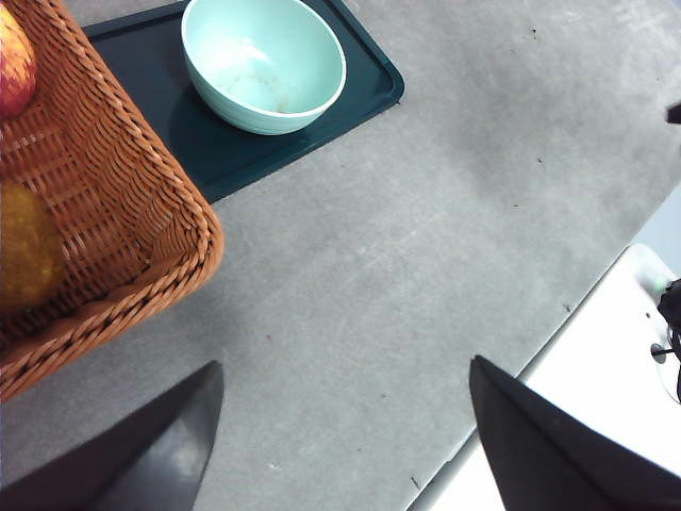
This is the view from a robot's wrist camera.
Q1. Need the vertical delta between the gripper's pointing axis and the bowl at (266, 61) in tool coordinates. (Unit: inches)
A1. 3.2 inches up

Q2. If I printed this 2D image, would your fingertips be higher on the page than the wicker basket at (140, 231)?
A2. no

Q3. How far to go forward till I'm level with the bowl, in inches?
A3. 13.4 inches

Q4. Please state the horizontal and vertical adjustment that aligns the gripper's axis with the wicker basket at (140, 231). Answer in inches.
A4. 5.3 inches to the left; 0.9 inches down

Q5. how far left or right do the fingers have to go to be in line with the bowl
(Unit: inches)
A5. 2.8 inches to the left

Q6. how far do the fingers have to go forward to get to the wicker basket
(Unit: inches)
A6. 7.5 inches

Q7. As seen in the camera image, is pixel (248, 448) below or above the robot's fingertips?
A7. below

